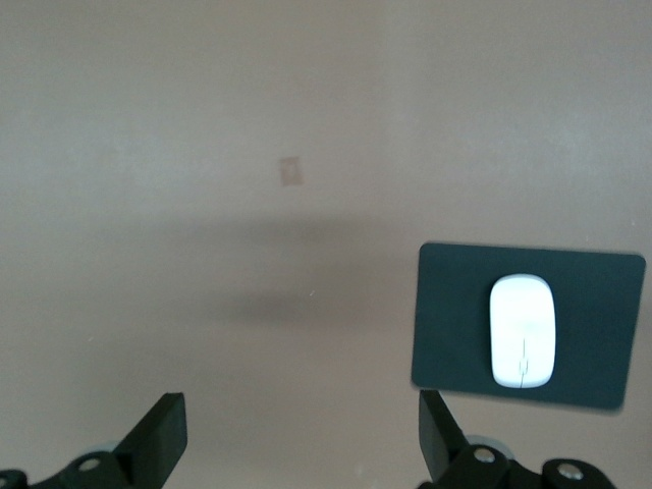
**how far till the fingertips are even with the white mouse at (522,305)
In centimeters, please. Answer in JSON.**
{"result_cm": 22.0}

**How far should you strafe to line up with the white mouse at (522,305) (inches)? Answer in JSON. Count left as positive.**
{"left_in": -7.8}

